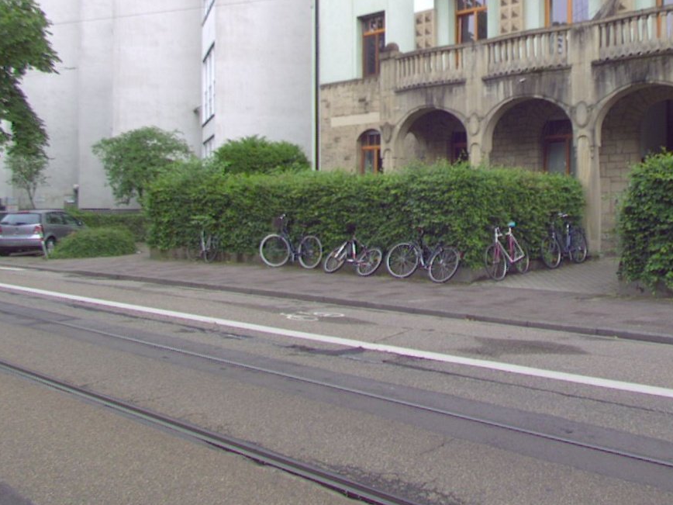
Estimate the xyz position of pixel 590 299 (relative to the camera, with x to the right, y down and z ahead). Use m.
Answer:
(3.99, 0.74, 11.83)

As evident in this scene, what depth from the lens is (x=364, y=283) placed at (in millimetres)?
15012

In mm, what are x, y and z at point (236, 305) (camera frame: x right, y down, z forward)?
(-1608, 834, 13306)

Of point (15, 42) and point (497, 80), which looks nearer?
point (497, 80)

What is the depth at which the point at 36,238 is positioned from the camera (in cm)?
2320

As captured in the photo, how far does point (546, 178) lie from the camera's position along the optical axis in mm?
15848

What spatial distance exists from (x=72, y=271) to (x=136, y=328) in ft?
38.6

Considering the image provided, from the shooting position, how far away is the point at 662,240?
11.0 metres

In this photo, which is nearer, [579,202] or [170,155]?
[579,202]

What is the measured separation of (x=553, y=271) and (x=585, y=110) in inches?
140

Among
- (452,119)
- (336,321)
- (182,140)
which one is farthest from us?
(182,140)

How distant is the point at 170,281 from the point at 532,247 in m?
7.77

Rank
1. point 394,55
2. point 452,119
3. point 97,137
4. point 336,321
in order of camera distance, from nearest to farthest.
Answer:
point 336,321
point 452,119
point 394,55
point 97,137

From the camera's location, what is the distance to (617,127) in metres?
17.2

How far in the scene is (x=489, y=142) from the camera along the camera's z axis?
18.5 meters

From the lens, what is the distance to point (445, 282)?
14132 millimetres

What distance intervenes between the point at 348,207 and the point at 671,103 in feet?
24.7

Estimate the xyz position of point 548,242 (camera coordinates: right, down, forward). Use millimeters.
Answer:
(4275, -177, 15185)

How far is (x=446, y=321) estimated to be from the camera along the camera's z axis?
421 inches

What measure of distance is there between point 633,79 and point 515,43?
3.18 meters

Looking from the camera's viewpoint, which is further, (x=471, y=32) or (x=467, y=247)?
(x=471, y=32)

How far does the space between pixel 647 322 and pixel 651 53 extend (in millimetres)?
7562

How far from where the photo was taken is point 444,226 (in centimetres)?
1392
